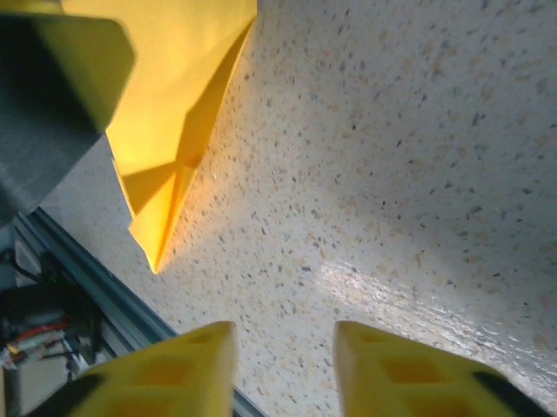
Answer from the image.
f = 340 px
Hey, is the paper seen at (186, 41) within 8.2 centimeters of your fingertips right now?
No
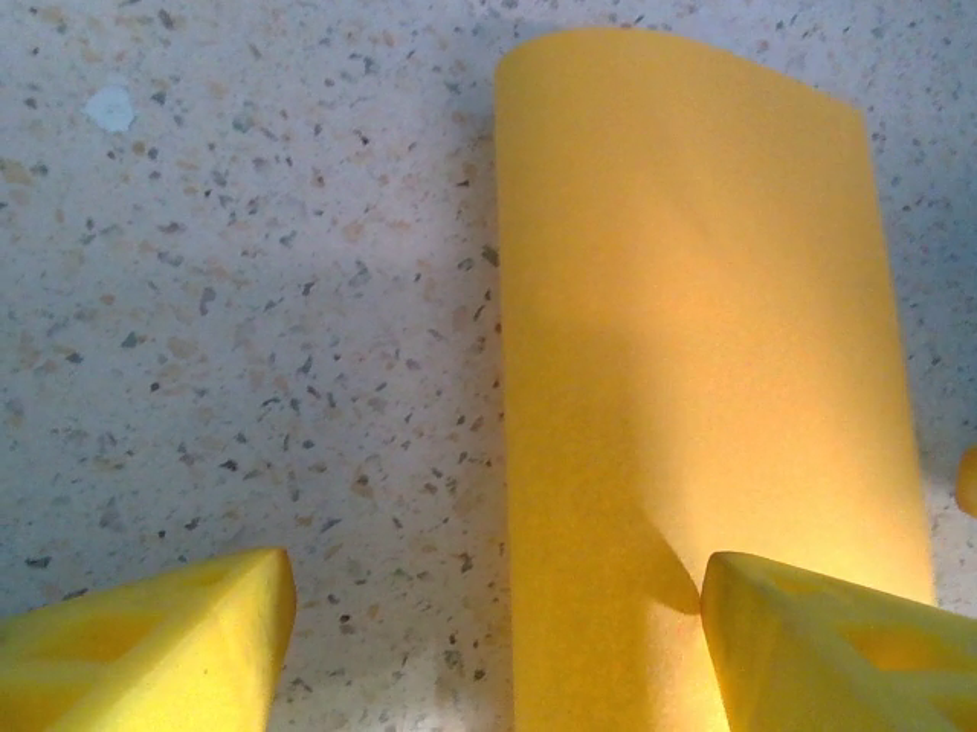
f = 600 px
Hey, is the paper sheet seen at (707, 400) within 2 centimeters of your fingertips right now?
No
